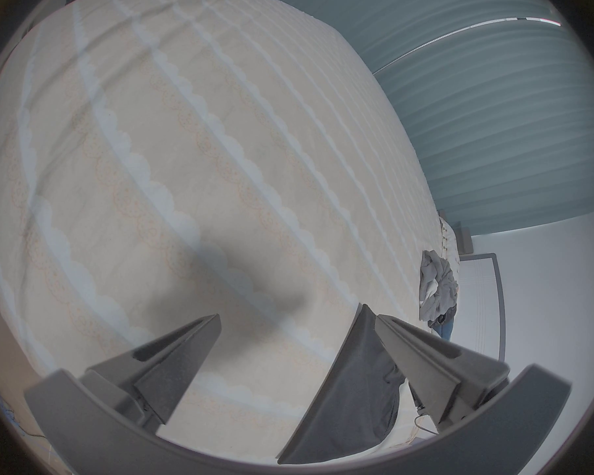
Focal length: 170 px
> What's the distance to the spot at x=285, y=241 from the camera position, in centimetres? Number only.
16.1
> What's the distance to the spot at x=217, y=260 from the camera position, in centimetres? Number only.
11.9
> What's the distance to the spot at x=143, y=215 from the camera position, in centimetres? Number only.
8.7
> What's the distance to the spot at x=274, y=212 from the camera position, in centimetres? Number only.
15.7
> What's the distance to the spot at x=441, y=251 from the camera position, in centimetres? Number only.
89.8
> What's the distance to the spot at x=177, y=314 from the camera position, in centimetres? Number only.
9.3
